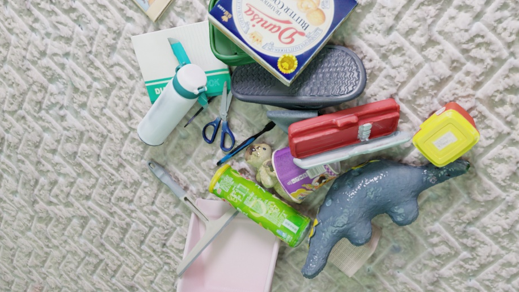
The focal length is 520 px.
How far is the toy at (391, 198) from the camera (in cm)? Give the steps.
Edges: (308, 251), (469, 162)
True span ≈ 33.7 cm
Span in the image = sqrt((469 - 308)^2 + (251 - 162)^2) = 184 px
Distance = focal length * true span / span in the image = 520 * 33.7 / 184 = 95.2 cm
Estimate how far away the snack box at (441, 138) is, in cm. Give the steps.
Edges: (423, 155), (470, 116)
True span ≈ 10.3 cm
Span in the image = sqrt((470 - 423)^2 + (155 - 116)^2) = 61 px
Distance = focal length * true span / span in the image = 520 * 10.3 / 61 = 87.8 cm
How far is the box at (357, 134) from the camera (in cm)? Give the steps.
Edges: (288, 146), (399, 118)
True span ≈ 19.7 cm
Span in the image = sqrt((399 - 288)^2 + (146 - 118)^2) = 114 px
Distance = focal length * true span / span in the image = 520 * 19.7 / 114 = 89.9 cm
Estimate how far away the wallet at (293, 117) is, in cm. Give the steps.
Edges: (266, 115), (318, 115)
True span ≈ 9.6 cm
Span in the image = 318 - 266 = 52 px
Distance = focal length * true span / span in the image = 520 * 9.6 / 52 = 96.0 cm
